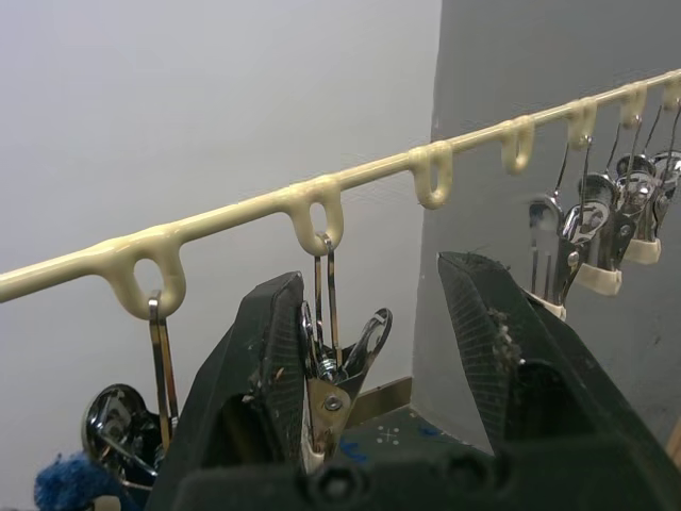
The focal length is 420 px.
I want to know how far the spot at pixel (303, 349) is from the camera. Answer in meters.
Depth: 0.10 m.
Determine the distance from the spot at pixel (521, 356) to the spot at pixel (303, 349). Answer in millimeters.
Roughly 49 mm in a straight line.
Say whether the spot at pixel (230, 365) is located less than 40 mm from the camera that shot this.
no
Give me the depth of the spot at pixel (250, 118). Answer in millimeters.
The spot at pixel (250, 118) sits about 650 mm away.
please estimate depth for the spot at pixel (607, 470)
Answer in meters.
0.05 m, roughly.
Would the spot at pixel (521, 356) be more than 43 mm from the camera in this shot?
yes
